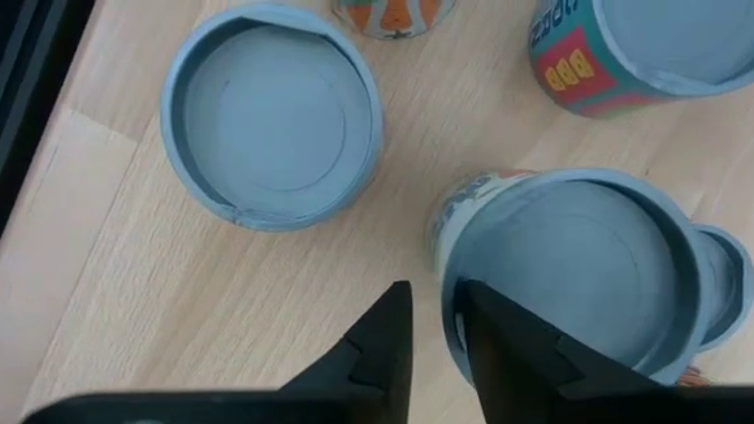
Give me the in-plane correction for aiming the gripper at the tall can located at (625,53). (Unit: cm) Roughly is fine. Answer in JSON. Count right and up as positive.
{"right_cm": 6, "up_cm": 6}
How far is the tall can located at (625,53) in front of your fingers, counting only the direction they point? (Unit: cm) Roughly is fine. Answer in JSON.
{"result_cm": 4}
